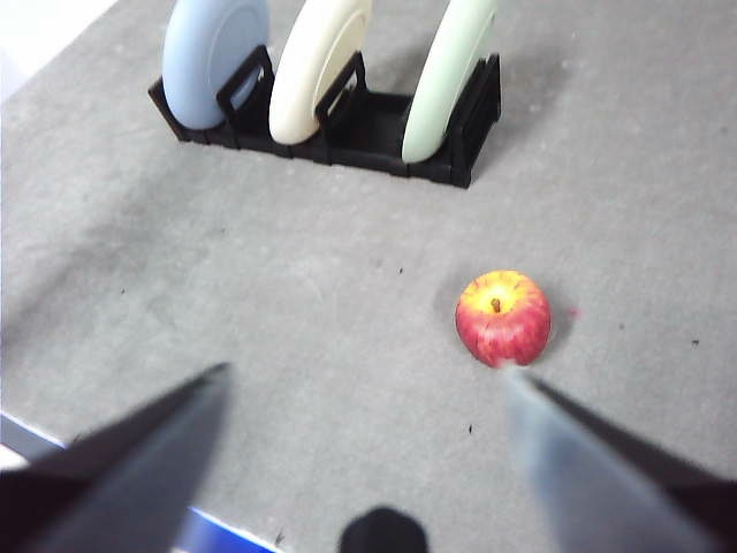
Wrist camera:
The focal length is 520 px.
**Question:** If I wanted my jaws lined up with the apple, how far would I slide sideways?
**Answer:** 3.7 in right.

